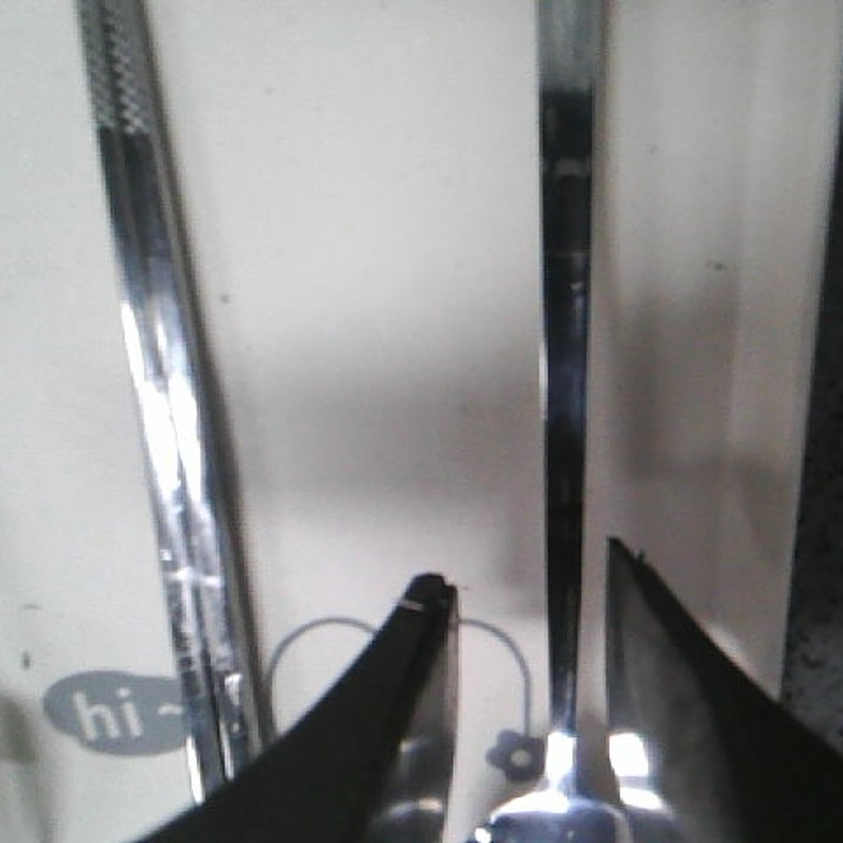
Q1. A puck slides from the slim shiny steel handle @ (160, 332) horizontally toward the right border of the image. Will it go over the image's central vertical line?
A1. Yes

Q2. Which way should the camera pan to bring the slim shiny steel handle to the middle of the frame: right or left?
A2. Left

